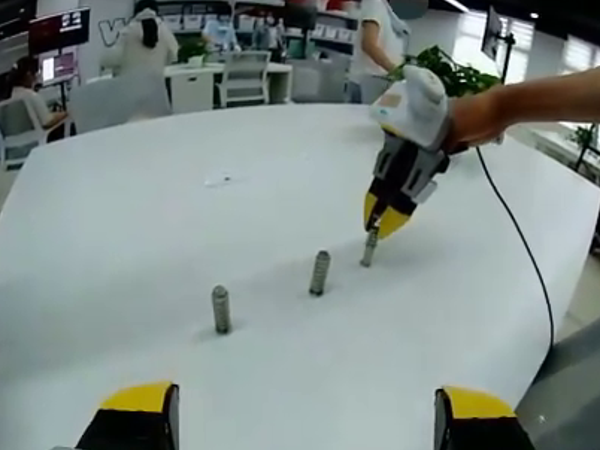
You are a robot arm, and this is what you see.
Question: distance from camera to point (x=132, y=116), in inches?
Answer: The camera is 44.0 inches from point (x=132, y=116).

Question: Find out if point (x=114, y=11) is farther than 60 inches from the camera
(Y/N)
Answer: Y

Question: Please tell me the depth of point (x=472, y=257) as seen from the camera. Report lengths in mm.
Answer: 456 millimeters from the camera.

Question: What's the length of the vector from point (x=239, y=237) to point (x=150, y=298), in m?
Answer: Best guess: 0.158 meters.

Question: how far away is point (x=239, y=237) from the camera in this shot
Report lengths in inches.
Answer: 17.4 inches or so.

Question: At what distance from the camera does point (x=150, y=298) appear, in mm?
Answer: The depth is 325 millimeters.

